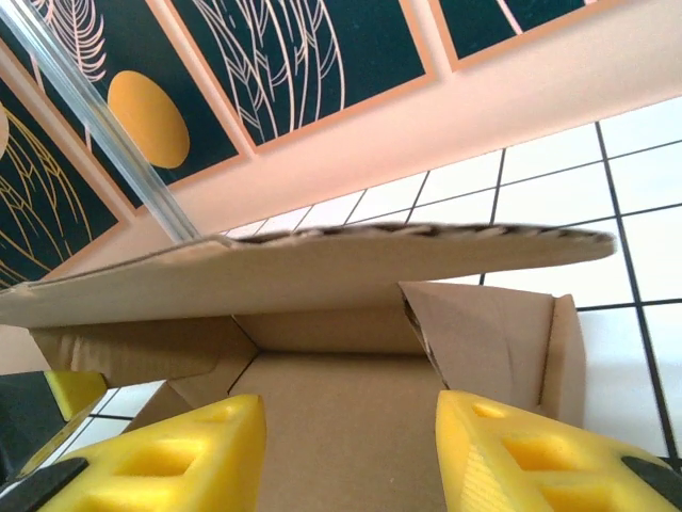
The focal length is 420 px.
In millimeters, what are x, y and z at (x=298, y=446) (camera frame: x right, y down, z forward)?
(-27, 122, 276)

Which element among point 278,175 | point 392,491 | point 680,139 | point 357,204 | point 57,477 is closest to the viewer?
point 57,477

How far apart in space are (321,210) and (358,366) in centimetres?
36.9

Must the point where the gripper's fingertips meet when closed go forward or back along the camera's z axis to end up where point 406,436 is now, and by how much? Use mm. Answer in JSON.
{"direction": "forward", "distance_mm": 154}

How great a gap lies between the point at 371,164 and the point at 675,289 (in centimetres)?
45.7

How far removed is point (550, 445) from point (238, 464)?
0.054 m

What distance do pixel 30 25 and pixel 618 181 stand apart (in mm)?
893

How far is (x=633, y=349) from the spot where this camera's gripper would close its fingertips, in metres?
0.212

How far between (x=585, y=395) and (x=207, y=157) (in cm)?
70.6

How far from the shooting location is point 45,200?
698 mm

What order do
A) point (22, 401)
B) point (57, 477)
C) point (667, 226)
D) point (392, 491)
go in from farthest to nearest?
point (667, 226) → point (22, 401) → point (392, 491) → point (57, 477)

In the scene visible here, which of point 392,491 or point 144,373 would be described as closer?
point 392,491

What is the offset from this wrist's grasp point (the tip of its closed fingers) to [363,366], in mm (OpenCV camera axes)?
(15, 43, 215)

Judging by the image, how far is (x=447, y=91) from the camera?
54.2 cm

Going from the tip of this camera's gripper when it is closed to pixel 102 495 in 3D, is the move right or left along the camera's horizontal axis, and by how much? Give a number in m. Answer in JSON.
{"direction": "left", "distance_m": 0.035}

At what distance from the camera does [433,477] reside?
22.0 cm

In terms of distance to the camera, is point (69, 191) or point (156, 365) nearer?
point (156, 365)

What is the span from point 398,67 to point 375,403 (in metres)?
0.442

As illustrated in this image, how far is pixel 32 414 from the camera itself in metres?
0.245

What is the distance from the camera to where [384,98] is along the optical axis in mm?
579

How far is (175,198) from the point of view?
86.1 centimetres

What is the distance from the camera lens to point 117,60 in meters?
0.708

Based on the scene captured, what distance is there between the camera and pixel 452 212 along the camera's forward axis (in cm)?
44.9

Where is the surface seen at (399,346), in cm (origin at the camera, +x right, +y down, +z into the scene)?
(4.0, 5.8, 28.5)

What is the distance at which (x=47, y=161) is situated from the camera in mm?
712

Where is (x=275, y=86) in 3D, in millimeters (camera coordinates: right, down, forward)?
(-98, -260, 629)
